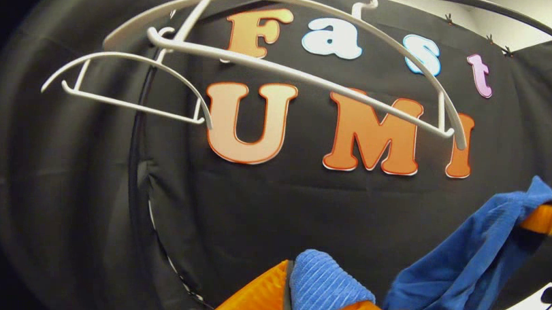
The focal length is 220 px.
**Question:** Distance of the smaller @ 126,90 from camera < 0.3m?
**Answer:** Nope.

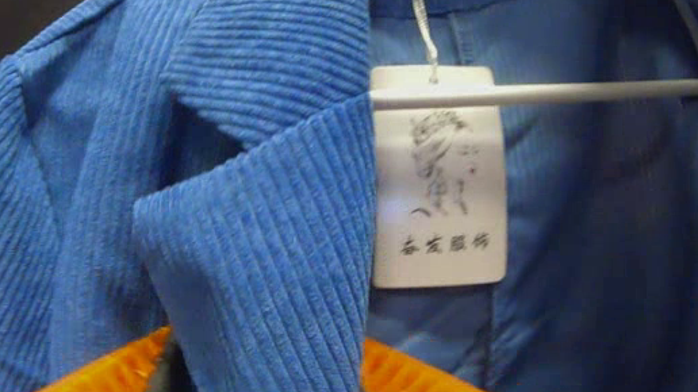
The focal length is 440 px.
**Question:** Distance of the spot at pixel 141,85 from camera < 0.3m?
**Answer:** Yep.

